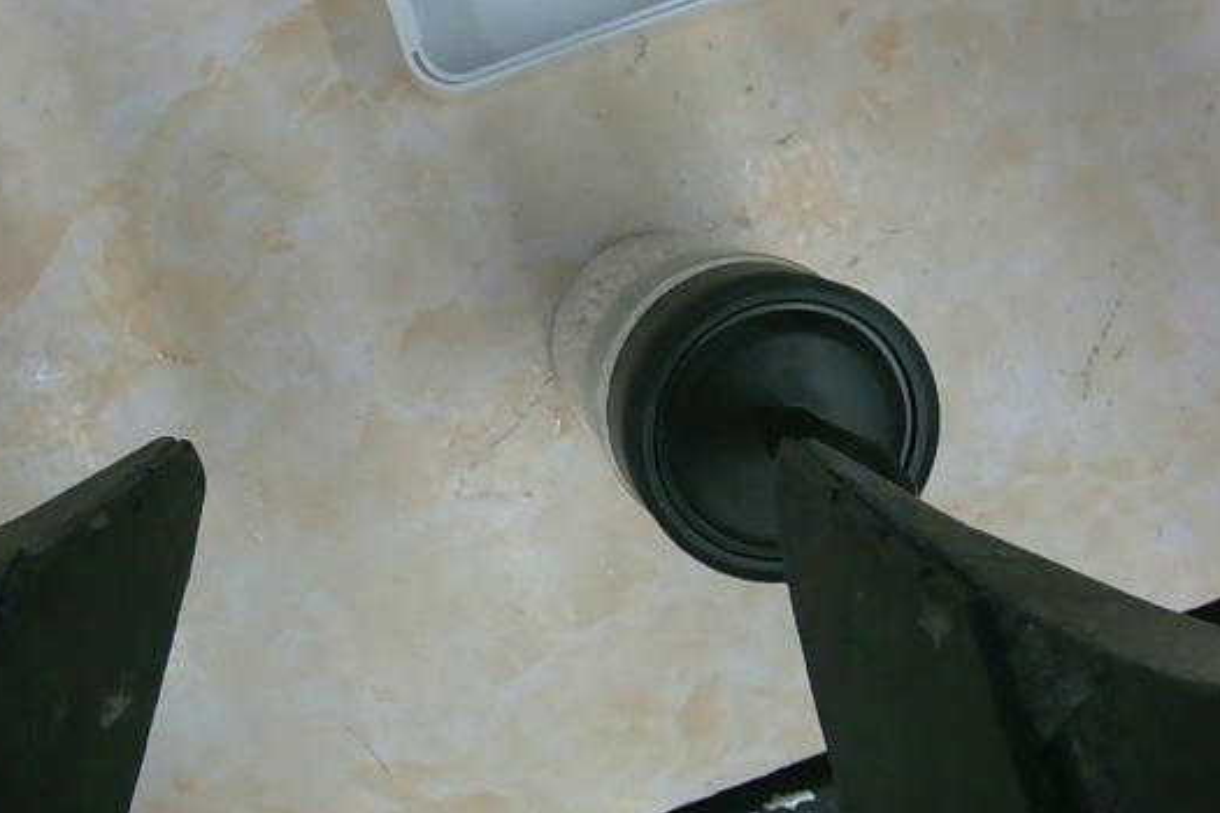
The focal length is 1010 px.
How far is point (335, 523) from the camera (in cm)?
30.4
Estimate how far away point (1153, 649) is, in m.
0.074
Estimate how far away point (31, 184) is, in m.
0.282
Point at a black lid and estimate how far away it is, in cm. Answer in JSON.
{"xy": [765, 342], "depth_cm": 19.1}
